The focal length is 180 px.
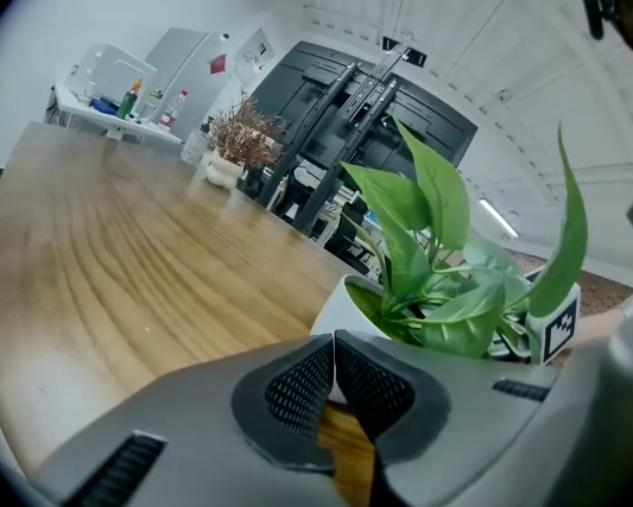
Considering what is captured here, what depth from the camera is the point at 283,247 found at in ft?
1.233

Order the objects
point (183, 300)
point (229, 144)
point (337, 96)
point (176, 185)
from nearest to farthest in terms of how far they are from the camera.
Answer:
point (183, 300)
point (176, 185)
point (229, 144)
point (337, 96)

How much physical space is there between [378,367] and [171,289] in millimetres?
168

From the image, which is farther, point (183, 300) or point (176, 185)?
point (176, 185)

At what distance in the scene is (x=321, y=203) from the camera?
0.719 metres

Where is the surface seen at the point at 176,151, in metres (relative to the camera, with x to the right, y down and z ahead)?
(-0.550, -0.387, 0.546)

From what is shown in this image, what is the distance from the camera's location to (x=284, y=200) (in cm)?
190.1

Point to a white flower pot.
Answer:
(346, 306)

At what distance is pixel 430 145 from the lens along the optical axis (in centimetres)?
67.1

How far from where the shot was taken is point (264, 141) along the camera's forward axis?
18.21 inches

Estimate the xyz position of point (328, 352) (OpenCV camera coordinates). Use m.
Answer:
(0.006, 0.058, 0.099)

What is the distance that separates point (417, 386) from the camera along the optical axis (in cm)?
5.0

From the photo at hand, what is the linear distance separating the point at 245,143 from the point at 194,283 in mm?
458

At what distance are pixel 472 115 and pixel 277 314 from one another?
110.76 inches

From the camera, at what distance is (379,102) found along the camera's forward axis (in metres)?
0.577

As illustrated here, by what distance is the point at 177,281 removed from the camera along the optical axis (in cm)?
14.5

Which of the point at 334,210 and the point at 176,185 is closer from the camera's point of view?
the point at 176,185

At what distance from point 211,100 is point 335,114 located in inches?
49.49
